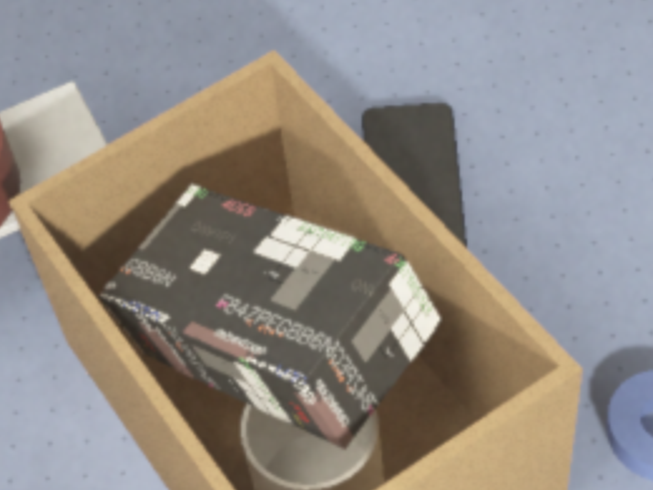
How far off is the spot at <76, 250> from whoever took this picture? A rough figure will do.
The depth is 961 millimetres.
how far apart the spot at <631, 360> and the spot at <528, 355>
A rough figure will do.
186 millimetres
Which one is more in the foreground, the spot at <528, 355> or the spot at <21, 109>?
The spot at <528, 355> is nearer.
